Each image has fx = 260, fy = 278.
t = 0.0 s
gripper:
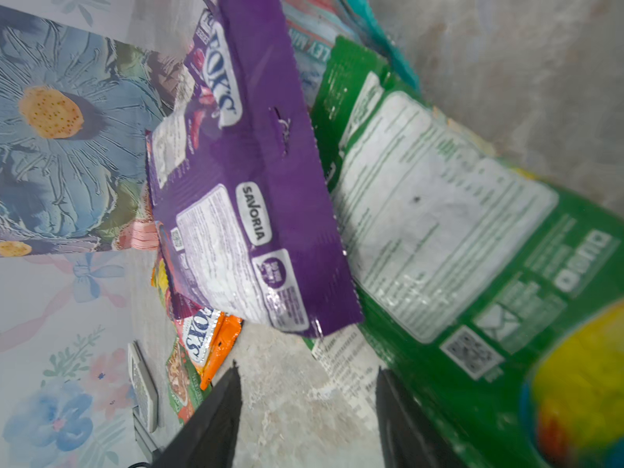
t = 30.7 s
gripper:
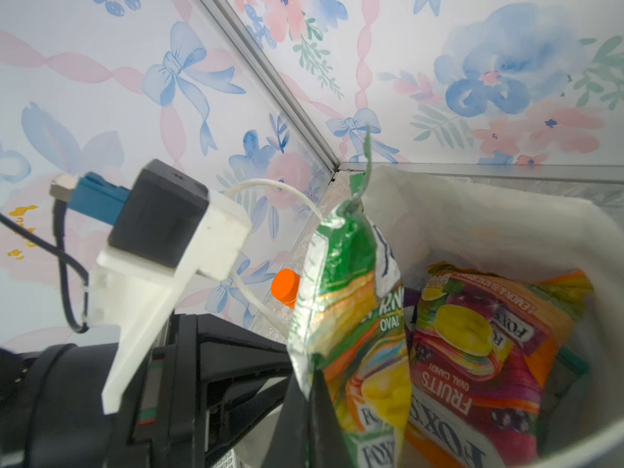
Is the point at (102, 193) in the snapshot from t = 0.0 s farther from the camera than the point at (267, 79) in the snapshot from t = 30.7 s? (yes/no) no
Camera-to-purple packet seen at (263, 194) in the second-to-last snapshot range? 9.8 cm
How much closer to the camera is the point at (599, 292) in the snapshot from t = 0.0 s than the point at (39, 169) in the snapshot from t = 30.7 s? 30.5 cm
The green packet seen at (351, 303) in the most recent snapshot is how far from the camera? 8.7 cm
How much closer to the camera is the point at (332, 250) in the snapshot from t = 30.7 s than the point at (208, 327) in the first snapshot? 17.1 cm
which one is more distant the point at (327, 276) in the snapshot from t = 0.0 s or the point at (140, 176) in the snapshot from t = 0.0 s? the point at (140, 176) in the snapshot from t = 0.0 s
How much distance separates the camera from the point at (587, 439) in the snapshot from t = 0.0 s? 6.4 cm
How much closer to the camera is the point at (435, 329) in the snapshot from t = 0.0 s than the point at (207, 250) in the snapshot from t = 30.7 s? 2.4 cm
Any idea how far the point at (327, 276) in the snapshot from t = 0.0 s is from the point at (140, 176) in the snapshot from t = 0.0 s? 26.0 cm
